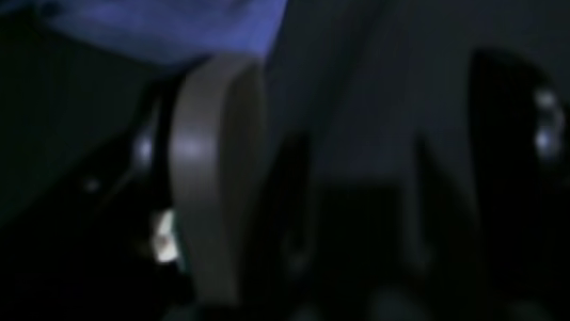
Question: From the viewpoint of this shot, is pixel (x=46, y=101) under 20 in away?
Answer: Yep

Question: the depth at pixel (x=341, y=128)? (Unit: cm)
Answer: I'd say 23.3 cm.

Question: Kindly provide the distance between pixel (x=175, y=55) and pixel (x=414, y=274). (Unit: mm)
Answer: Estimated: 126 mm.

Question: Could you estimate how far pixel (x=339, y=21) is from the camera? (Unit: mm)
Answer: Close to 241 mm.

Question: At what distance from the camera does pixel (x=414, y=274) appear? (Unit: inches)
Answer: It's about 8.8 in away.

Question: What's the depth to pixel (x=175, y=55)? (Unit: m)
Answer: Its depth is about 0.237 m.

